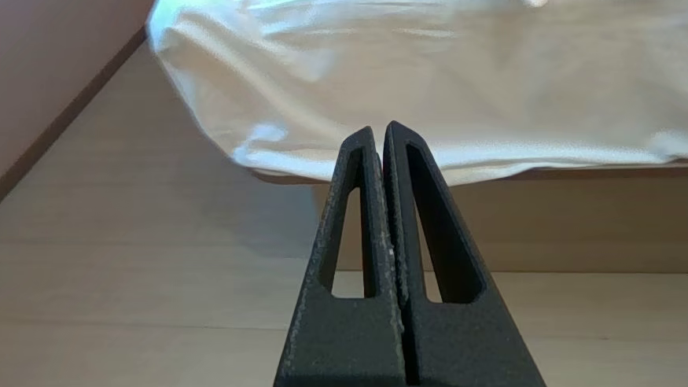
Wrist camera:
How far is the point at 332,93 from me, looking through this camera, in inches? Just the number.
26.6
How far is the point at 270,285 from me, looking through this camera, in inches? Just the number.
39.1
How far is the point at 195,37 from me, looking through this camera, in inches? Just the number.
25.6
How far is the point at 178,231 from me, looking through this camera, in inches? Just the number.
44.6
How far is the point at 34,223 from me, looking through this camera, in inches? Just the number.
47.7
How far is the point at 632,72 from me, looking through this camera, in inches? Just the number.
23.7
